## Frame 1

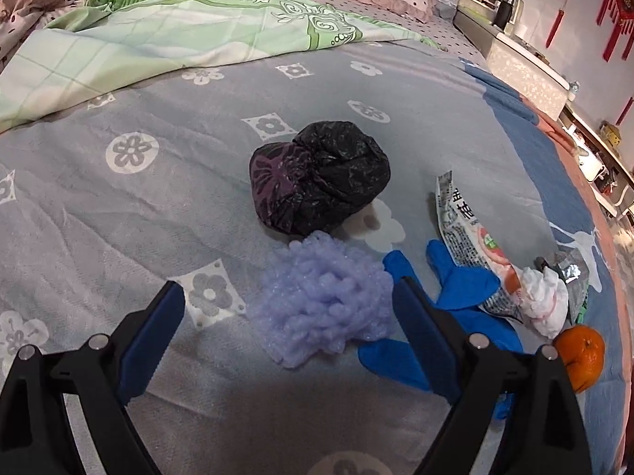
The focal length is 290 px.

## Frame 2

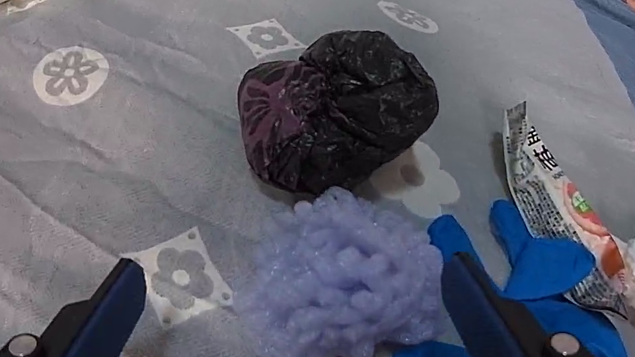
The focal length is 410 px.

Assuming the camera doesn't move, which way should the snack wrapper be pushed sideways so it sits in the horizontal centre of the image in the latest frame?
left

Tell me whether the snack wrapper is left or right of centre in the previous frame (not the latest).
right

